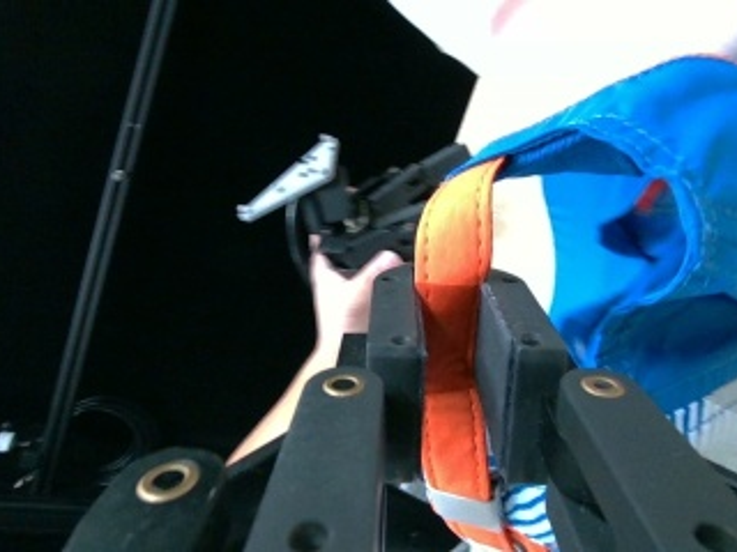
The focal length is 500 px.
the orange strap @ (450, 343) depth estimate = 112 millimeters
the surface at (178, 231) depth estimate = 1193 millimeters
the surface at (150, 272) depth estimate = 1204 millimeters
the surface at (362, 49) depth estimate = 1194 millimeters
the surface at (473, 392) depth estimate = 112 millimeters
